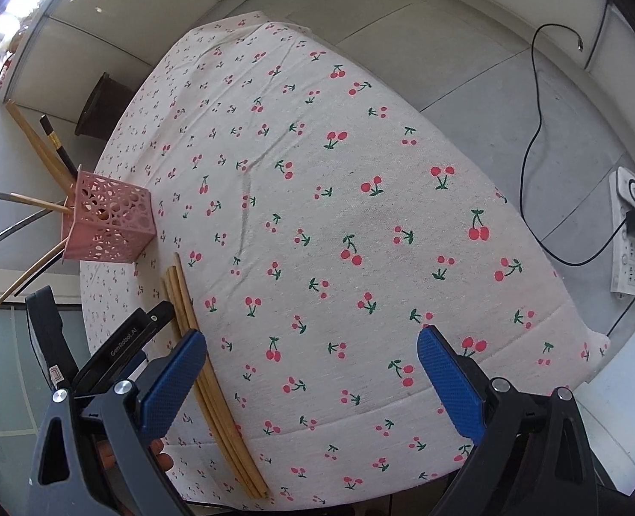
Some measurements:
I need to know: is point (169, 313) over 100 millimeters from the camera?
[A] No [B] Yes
B
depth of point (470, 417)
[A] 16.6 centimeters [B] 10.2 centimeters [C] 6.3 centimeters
C
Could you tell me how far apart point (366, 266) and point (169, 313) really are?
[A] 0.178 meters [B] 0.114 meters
A
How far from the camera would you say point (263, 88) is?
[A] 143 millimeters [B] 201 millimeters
B
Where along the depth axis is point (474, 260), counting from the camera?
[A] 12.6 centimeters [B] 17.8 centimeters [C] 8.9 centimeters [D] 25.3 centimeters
A
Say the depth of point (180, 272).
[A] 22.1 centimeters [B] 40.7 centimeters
A
